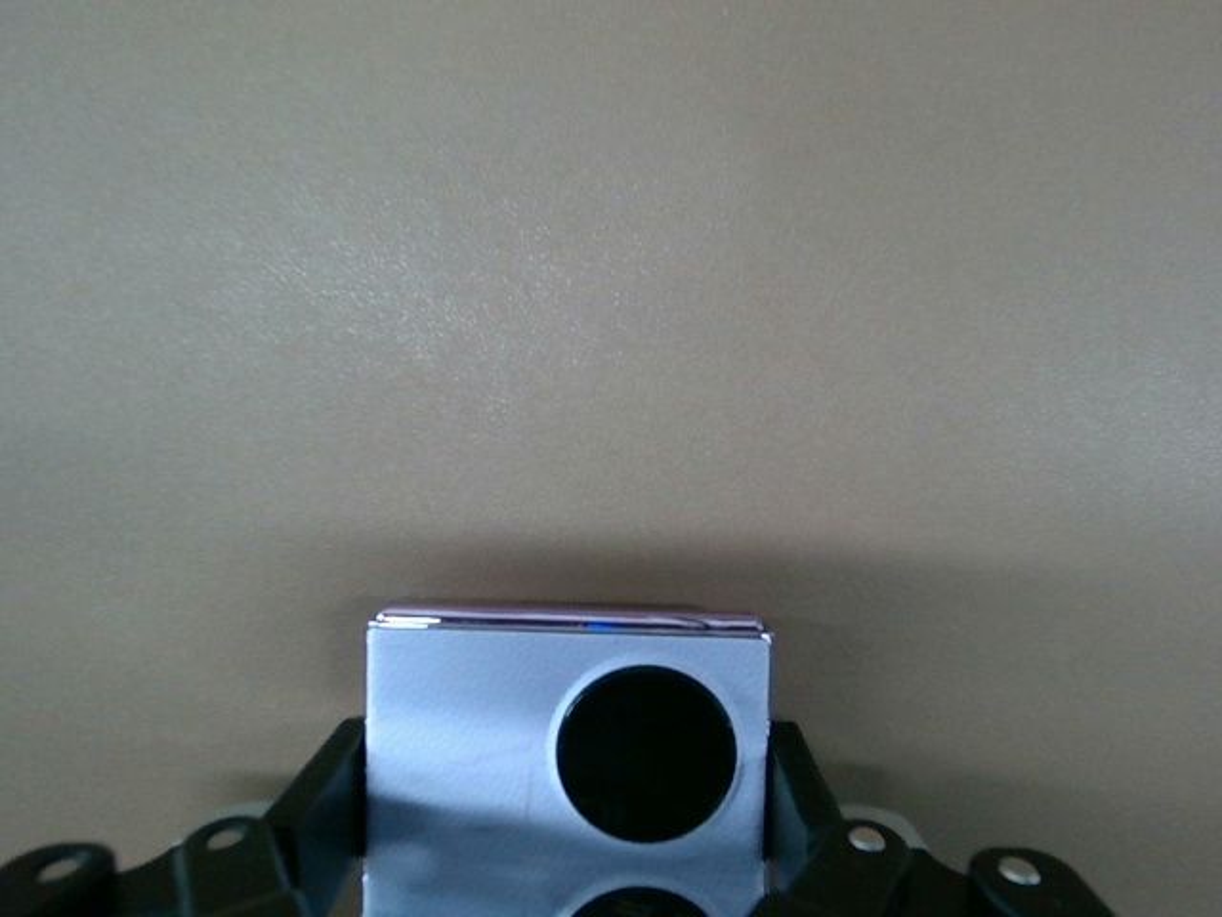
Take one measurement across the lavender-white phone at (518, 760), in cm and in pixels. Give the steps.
Real span: about 7.0 cm
Opposite edges: (366, 759), (763, 763)
Apparent span = sqrt((763 - 366)^2 + (763 - 759)^2) = 397 px
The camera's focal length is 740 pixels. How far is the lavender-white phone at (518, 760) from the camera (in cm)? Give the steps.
Depth = focal length * real span / apparent span = 740 * 7.0 / 397 = 13.0 cm
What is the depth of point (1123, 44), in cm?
15.9
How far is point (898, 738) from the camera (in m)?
0.159
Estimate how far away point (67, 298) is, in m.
0.145
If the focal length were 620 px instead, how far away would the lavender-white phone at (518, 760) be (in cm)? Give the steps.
Depth = focal length * real span / apparent span = 620 * 7.0 / 397 = 10.9 cm
